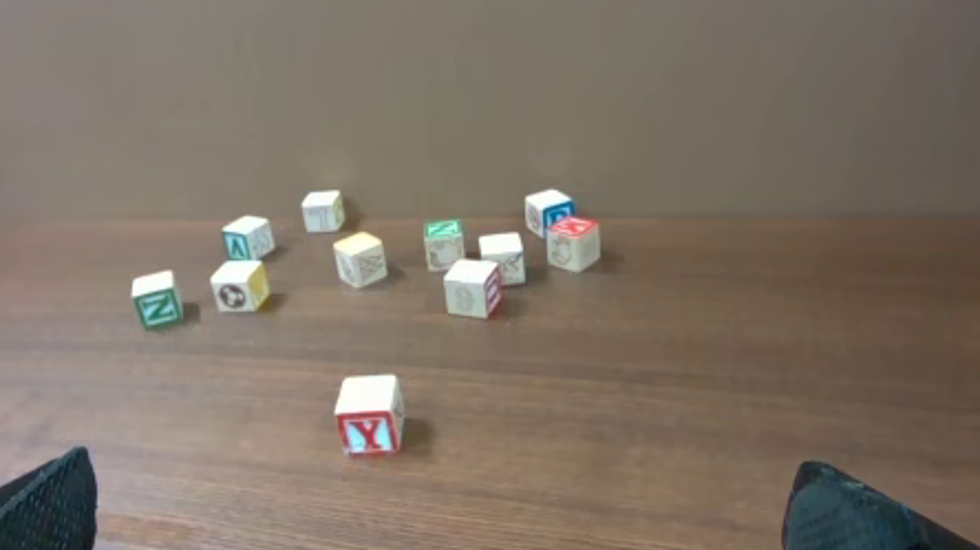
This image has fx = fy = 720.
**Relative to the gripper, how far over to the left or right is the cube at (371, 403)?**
Something like 3.8cm left.

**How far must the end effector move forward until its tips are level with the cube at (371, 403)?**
Roughly 23.6cm.

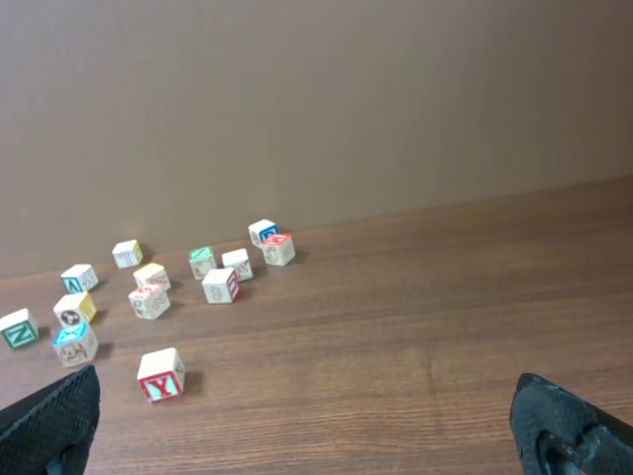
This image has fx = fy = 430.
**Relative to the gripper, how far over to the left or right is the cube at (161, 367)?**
Something like 12.6cm left.

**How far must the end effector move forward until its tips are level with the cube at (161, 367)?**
Roughly 21.5cm.

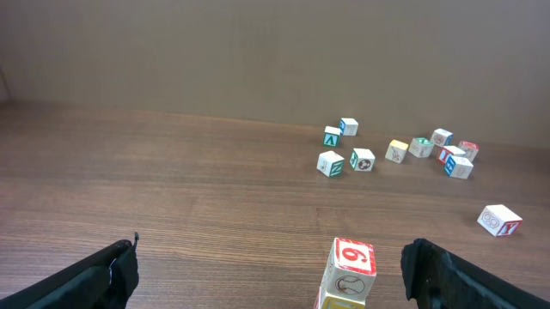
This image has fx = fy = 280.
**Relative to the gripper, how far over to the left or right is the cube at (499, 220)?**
Something like 30.0cm right.

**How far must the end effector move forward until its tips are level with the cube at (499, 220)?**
Roughly 22.3cm.

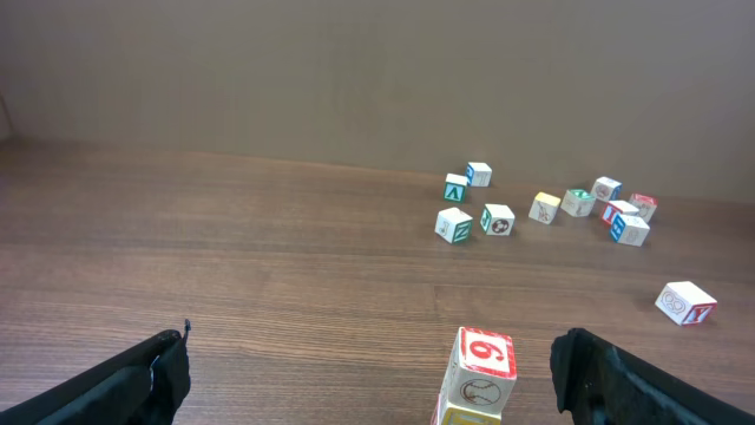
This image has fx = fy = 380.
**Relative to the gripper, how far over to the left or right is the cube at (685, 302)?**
Something like 30.0cm right.

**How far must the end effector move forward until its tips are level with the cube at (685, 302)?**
Roughly 22.3cm.

